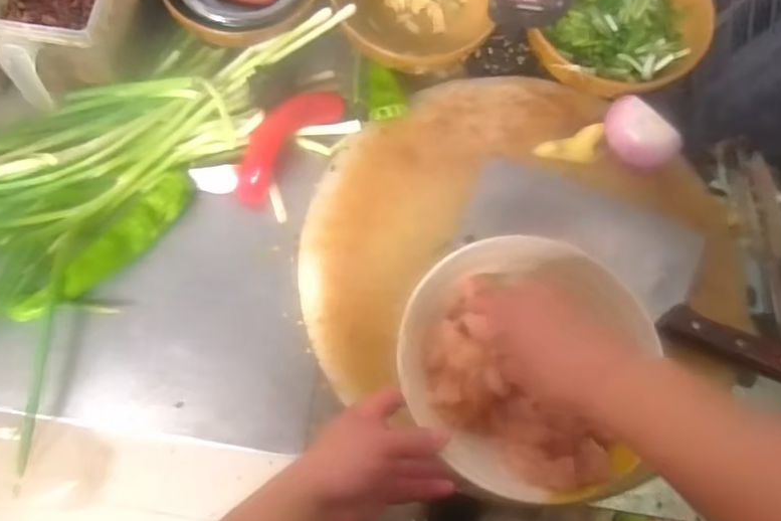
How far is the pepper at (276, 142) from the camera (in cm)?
64.7
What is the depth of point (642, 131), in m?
0.591
